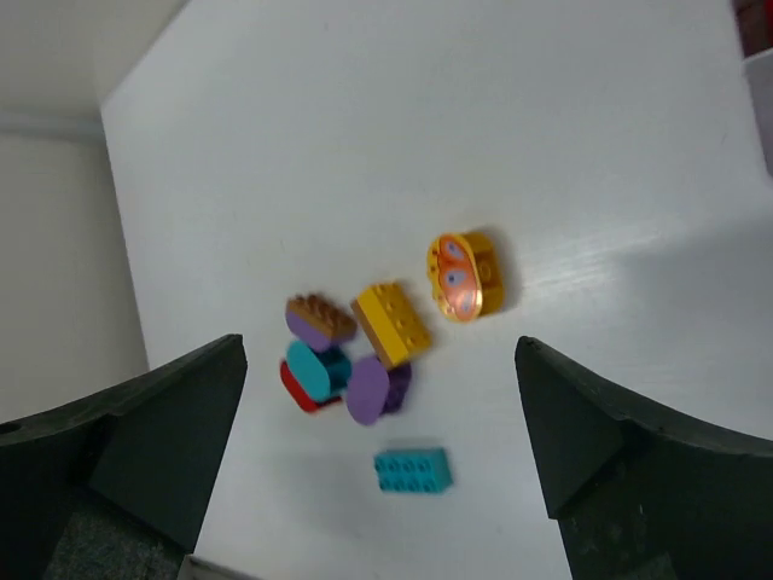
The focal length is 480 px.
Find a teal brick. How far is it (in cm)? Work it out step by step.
Position in the image: (404, 470)
Endpoints: (413, 450), (413, 492)
Size in pixels = 492 − 450 = 42 px
Real size ≈ 3.4 cm
Distance from the camera = focal length × real size / size in pixels = 480 × 3.4 / 42 = 38.9 cm
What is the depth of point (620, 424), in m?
0.080
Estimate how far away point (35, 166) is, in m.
0.710
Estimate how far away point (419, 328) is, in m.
0.376
